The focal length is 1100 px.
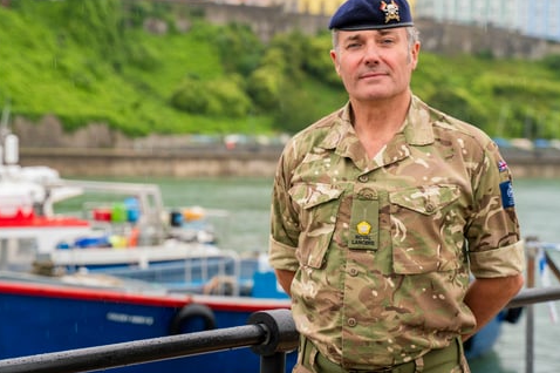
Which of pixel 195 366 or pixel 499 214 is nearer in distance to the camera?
pixel 499 214

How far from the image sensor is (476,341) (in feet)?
42.7

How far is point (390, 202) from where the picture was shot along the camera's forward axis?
7.94 ft

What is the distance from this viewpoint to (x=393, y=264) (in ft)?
7.91

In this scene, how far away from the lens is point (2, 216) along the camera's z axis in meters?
12.9

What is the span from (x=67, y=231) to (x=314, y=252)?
36.3 ft

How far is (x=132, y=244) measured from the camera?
1534 cm

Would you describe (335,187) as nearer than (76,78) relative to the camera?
Yes

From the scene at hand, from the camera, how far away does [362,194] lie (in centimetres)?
244

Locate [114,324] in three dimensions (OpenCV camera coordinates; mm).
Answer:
(-1600, 1329, 10590)

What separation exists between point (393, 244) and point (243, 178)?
227ft

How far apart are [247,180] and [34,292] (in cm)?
6032

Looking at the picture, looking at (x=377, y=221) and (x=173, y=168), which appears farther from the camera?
(x=173, y=168)

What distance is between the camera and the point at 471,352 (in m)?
13.3

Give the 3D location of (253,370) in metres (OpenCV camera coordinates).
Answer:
(-0.27, 1.86, 11.16)

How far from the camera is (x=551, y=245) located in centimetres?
700

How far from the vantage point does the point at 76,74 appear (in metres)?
78.2

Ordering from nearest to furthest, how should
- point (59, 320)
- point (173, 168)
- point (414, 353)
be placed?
1. point (414, 353)
2. point (59, 320)
3. point (173, 168)

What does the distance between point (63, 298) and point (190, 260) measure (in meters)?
3.57

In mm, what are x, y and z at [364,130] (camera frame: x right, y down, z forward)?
(197, -129, 2555)

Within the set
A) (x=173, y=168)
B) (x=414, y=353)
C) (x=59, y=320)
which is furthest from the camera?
(x=173, y=168)

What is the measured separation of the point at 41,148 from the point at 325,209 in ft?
213

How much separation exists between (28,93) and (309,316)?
7000 cm
